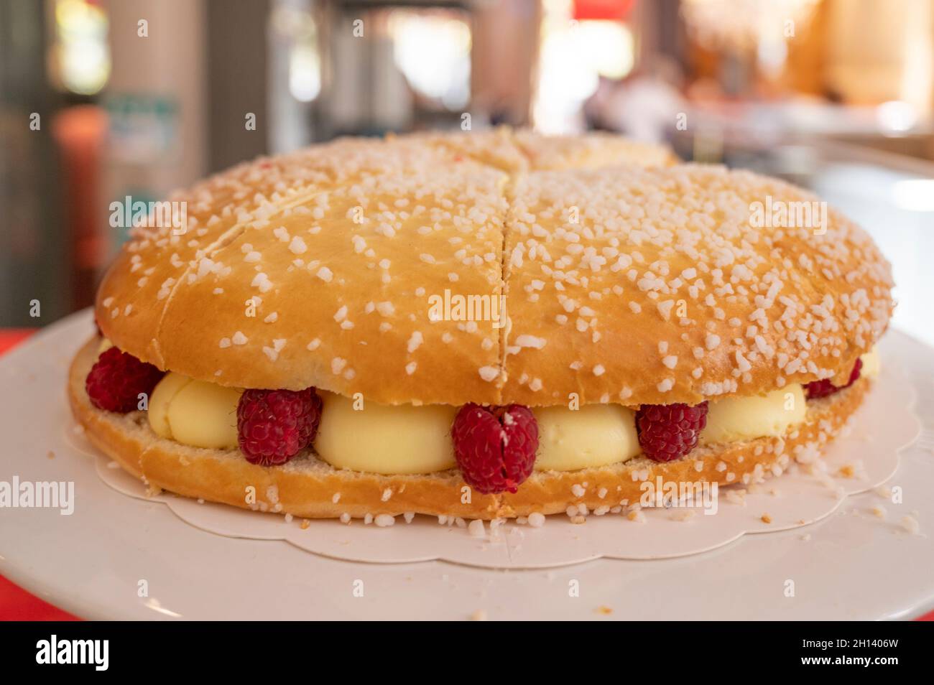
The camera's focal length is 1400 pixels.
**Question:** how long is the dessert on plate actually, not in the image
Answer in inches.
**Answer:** 9.0

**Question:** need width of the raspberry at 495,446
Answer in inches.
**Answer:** 0.9

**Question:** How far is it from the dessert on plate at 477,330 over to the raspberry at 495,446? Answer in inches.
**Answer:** 1.3

